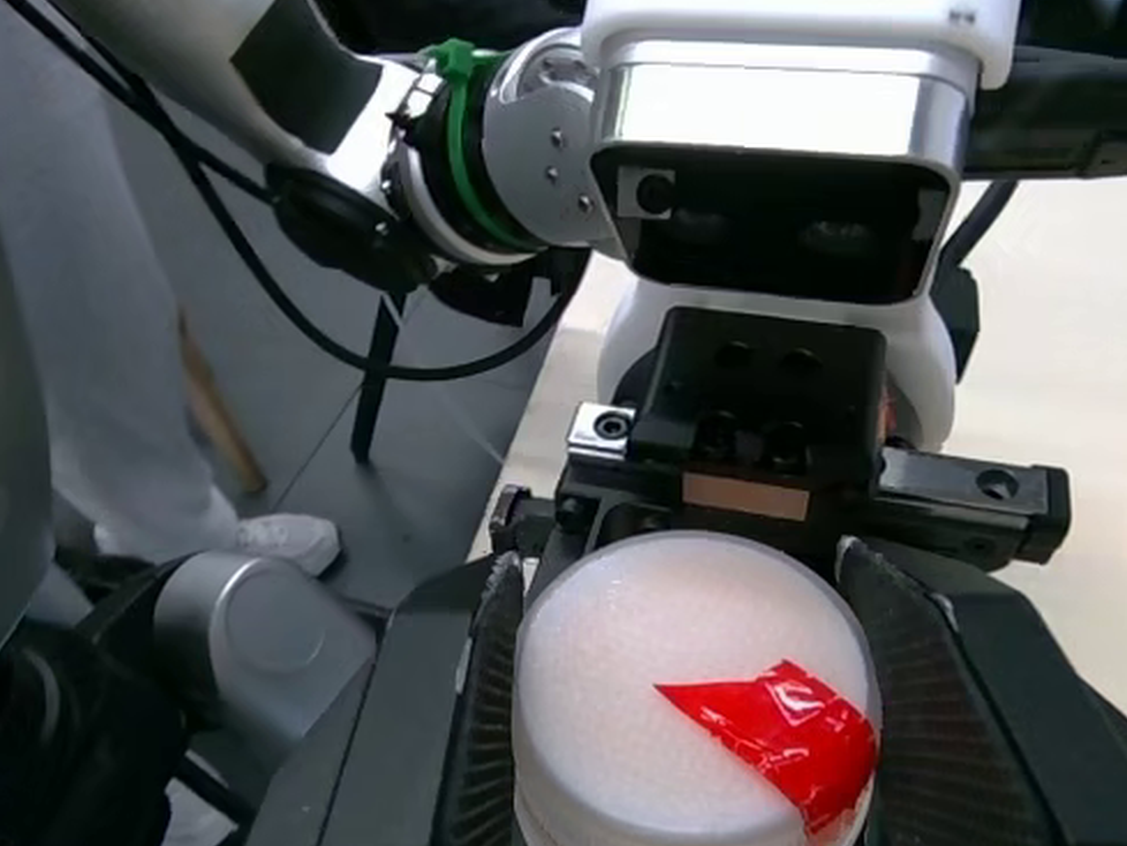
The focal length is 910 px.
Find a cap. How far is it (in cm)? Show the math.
Pixel: (685, 817)
Edge pixels: (515, 739), (874, 739)
Size in pixels = 874 − 515 = 359 px
Real size ≈ 3.3 cm
Depth = focal length × real size ÷ size in pixels = 910 × 3.3 ÷ 359 = 8.4 cm
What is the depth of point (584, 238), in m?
0.275
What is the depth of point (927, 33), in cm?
8.5
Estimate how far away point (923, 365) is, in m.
0.155
